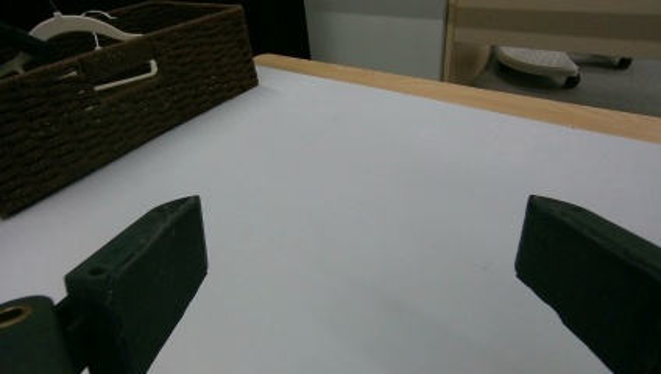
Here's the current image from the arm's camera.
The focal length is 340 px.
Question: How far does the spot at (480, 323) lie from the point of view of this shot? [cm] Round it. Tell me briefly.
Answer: Looks like 21 centimetres.

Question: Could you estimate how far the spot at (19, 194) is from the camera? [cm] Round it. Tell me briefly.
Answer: Its depth is about 36 centimetres.

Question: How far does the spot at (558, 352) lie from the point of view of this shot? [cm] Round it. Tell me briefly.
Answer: 19 centimetres, roughly.

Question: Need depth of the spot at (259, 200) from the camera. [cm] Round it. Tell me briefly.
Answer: I'd say 33 centimetres.

